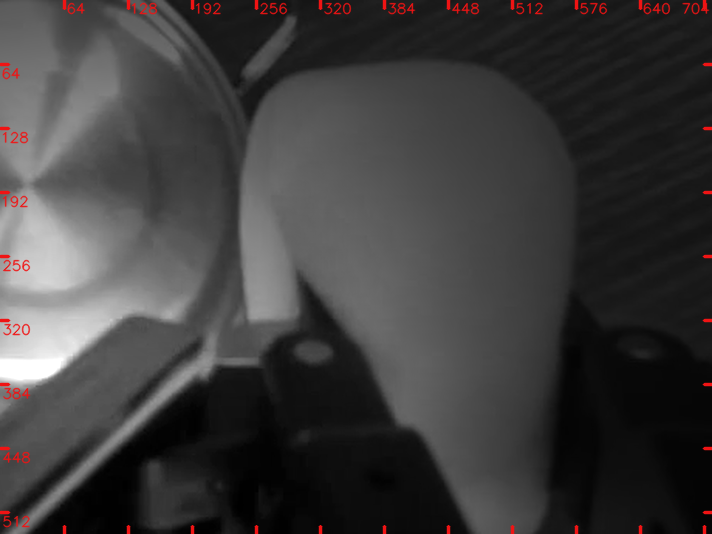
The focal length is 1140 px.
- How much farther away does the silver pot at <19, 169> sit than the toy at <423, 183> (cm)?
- 7.6 centimetres.
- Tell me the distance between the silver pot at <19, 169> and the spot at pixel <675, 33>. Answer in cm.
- 13.9 centimetres.
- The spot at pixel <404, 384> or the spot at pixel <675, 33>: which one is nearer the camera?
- The spot at pixel <404, 384>.
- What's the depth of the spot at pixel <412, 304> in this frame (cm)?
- 15.0 centimetres.
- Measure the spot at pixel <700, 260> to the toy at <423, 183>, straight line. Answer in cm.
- 11.1 centimetres.
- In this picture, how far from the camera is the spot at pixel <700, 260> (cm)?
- 24.9 centimetres.
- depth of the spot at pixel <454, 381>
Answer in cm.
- 14.6 centimetres.
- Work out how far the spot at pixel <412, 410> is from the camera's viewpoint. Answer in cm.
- 14.5 centimetres.
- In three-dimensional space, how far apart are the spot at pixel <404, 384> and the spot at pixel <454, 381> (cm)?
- 0.6 centimetres.
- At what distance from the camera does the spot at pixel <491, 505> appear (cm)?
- 14.3 centimetres.
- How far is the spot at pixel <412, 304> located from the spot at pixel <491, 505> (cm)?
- 2.7 centimetres.
